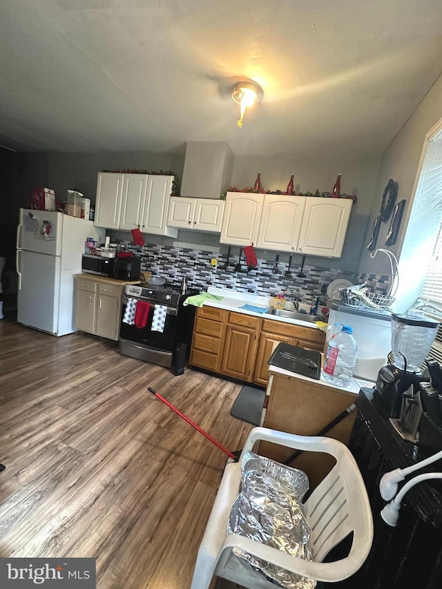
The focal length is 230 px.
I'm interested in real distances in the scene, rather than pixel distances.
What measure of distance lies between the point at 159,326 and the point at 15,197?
12.9 ft

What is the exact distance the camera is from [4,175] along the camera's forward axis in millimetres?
4234

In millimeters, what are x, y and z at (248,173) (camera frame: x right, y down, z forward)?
(358, -1586, 3070)

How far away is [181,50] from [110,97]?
1029mm

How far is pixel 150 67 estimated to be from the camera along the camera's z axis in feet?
5.75

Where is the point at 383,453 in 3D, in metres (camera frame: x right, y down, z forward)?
(0.55, 0.54, 0.80)

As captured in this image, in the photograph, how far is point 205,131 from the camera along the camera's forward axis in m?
2.61

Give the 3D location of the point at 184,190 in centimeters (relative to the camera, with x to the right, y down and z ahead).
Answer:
(-47, -133, 300)

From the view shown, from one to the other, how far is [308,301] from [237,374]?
124cm

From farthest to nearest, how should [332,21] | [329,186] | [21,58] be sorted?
[329,186]
[21,58]
[332,21]

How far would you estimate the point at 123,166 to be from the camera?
355 cm

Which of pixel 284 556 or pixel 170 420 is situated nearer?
pixel 284 556

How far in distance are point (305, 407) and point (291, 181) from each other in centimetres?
239

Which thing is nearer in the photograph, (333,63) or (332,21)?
(332,21)

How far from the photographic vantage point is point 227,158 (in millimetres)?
2908

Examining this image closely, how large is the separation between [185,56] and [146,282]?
8.17 feet

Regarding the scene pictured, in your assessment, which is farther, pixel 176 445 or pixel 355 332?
pixel 176 445

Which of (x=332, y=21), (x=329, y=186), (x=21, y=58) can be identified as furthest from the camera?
(x=329, y=186)

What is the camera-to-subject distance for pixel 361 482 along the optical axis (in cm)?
76

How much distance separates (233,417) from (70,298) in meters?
2.77

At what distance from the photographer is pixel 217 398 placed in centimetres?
238

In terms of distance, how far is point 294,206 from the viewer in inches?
102

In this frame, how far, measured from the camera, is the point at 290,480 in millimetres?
1104
